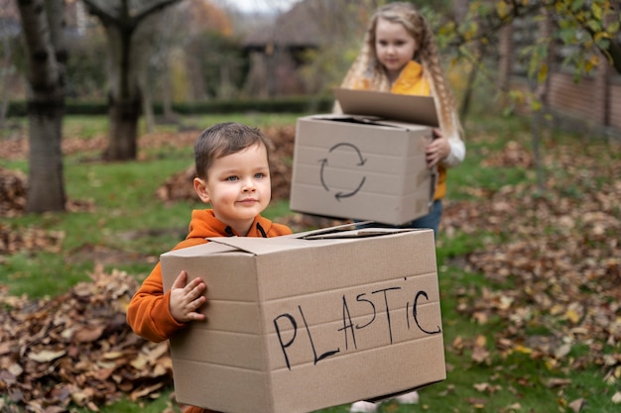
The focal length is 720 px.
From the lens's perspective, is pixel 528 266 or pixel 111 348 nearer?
pixel 111 348

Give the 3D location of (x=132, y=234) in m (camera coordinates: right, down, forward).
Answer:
(-1.85, 0.29, 7.50)

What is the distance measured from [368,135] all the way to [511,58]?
18.5 meters

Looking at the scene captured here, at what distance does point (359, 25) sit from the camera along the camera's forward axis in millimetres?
16125

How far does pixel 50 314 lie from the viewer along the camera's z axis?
4312mm

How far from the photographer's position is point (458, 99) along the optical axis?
1881 centimetres

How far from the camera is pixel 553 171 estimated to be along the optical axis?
10328 millimetres

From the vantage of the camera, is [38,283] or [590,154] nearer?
[38,283]

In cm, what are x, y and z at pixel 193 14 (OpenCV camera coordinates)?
(-428, -707, 2644)

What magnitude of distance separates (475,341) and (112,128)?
10231mm

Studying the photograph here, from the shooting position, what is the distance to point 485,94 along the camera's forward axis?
62.8 feet

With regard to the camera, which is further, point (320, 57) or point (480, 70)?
point (320, 57)

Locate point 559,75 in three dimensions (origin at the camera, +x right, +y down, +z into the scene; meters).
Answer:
(6.23, -3.27, 17.97)

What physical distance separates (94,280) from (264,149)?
2823mm

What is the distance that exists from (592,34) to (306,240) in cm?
237

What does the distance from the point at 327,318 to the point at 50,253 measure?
5216mm

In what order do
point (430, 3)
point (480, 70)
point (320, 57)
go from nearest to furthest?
point (480, 70) → point (430, 3) → point (320, 57)

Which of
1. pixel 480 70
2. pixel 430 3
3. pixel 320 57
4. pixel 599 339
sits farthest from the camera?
pixel 320 57

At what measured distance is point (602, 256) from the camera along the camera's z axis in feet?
20.0

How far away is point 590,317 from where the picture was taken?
4668mm

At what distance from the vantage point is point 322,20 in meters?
18.5

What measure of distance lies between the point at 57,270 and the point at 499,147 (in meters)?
9.66

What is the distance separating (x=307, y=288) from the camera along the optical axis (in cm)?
180
